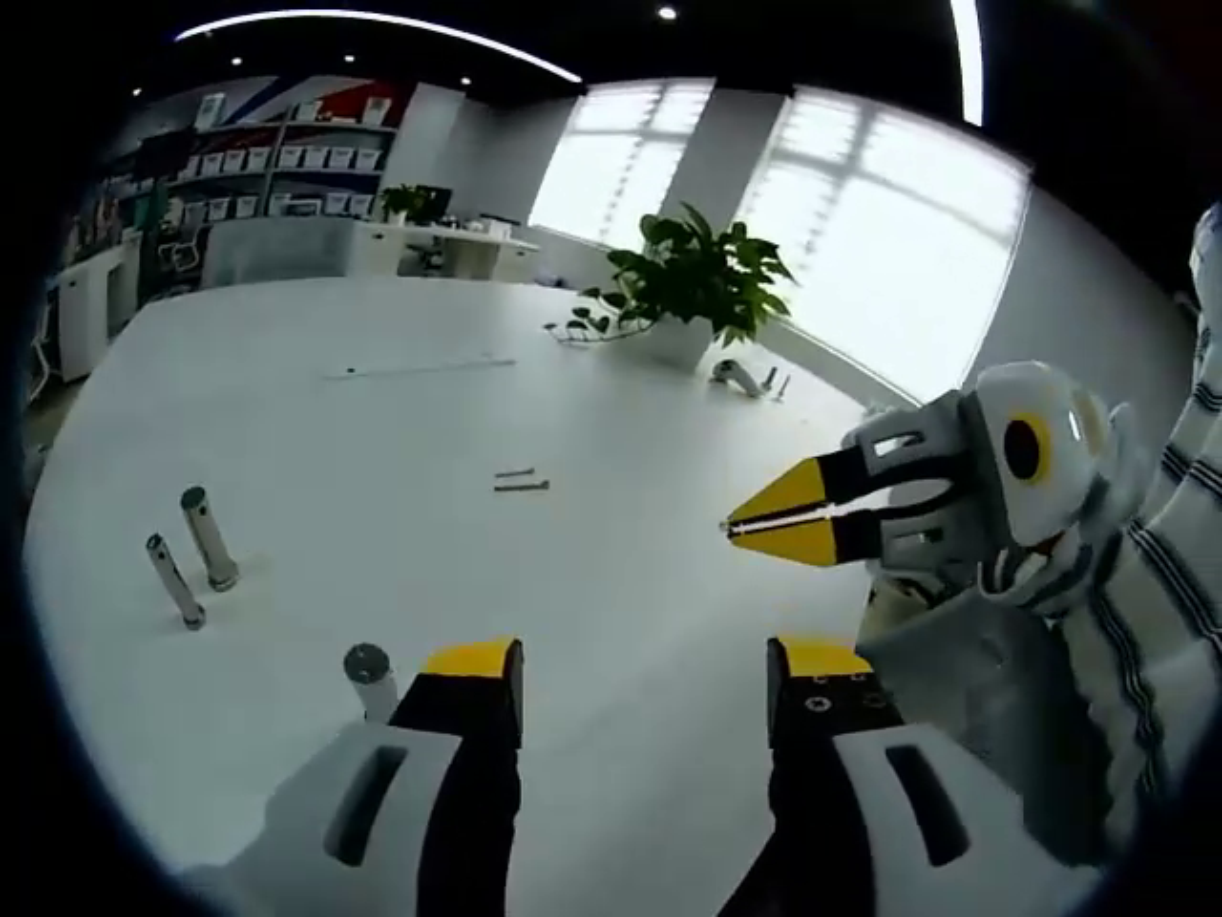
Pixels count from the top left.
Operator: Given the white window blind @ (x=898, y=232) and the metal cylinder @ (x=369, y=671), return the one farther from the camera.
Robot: the white window blind
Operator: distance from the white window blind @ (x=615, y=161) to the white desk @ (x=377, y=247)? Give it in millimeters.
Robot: ~2156 mm
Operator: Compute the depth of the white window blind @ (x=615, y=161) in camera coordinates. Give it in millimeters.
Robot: ~2842 mm
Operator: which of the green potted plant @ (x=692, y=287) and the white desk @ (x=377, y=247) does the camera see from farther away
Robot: the white desk
